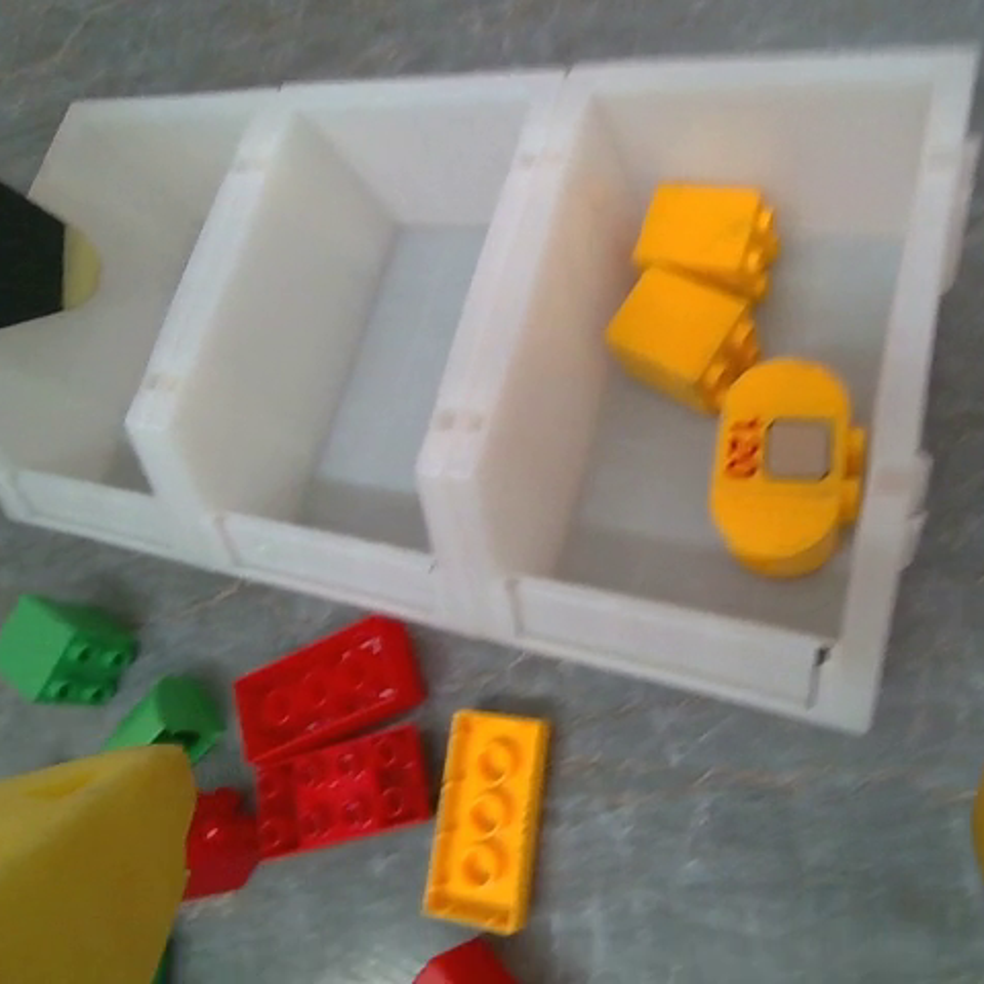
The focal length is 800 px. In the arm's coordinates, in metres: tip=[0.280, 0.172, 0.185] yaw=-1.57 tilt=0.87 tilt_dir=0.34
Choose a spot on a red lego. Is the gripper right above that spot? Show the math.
Red lego: at (355, 677)
Going straight down, the gripper lands at: (789, 779)
Offset right in the picture ≈ -0.146 m
Offset up in the picture ≈ 0.034 m
Picture right, in the arm's axes = (cos(yaw), sin(yaw)) = (cos(-1.57), sin(-1.57)) = (0.001, -1.000)
Picture up, in the arm's axes = (-sin(yaw), cos(yaw)) = (1.000, 0.001)
Move = offset right × picture right + offset up × picture up = -0.146 × (0.001, -1.000) + 0.034 × (1.000, 0.001) = (0.034, 0.146) m
Goal = tip + move = (0.280, 0.172) + (0.034, 0.146) = (0.314, 0.318) m
Distance to move = √(0.034² + 0.146²) = 0.150 m
Lined up (within 0.02 m)? 0.150 ≥ 0.02, so no
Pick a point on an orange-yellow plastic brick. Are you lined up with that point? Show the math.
Orange-yellow plastic brick: at (486, 829)
Going straight down, the gripper lands at: (789, 779)
Offset right in the picture ≈ -0.096 m
Offset up in the picture ≈ -0.016 m
Picture right, in the arm's axes = (cos(yaw), sin(yaw)) = (cos(-1.57), sin(-1.57)) = (0.001, -1.000)
Picture up, in the arm's axes = (-sin(yaw), cos(yaw)) = (1.000, 0.001)
Move = offset right × picture right + offset up × picture up = -0.096 × (0.001, -1.000) + (-0.016) × (1.000, 0.001) = (-0.016, 0.096) m
Goal = tip + move = (0.280, 0.172) + (-0.016, 0.096) = (0.264, 0.268) m
Distance to move = √((-0.016)² + 0.096²) = 0.097 m
Lined up (within 0.02 m)? 0.097 ≥ 0.02, so no
